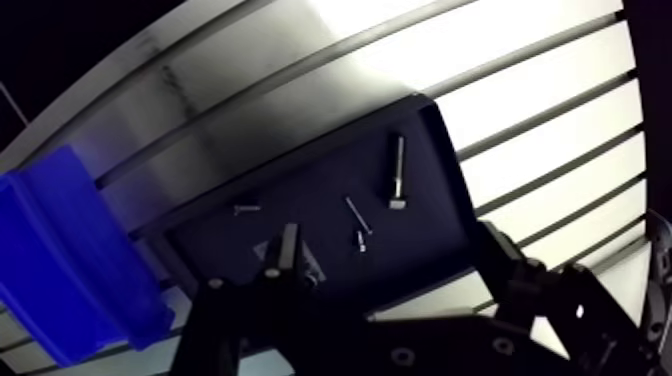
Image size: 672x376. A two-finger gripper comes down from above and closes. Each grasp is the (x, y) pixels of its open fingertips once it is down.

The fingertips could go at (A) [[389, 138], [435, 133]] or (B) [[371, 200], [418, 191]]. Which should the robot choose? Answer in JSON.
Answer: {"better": "B", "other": "blocked"}

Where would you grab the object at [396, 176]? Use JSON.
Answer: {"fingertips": [[371, 168], [418, 166]]}

